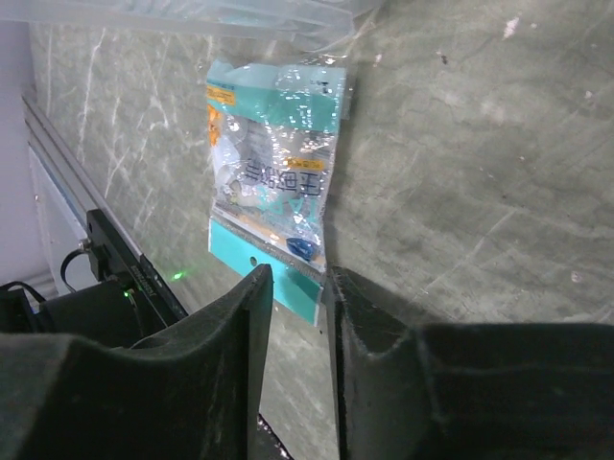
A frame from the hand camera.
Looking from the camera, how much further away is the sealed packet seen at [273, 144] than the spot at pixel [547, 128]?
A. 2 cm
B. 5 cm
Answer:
B
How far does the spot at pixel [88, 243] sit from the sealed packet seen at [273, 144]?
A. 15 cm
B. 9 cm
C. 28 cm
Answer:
C
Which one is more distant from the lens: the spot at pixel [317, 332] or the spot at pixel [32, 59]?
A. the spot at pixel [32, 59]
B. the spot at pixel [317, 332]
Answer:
A
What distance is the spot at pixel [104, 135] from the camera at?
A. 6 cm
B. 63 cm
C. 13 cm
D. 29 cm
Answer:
D
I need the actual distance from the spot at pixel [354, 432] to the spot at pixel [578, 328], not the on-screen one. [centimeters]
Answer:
5 cm
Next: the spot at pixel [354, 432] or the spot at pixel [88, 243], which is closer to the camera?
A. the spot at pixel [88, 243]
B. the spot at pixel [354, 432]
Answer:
B
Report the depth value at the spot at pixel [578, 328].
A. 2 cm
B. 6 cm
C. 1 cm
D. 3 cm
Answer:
D
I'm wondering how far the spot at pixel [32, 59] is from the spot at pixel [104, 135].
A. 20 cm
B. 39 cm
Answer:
A
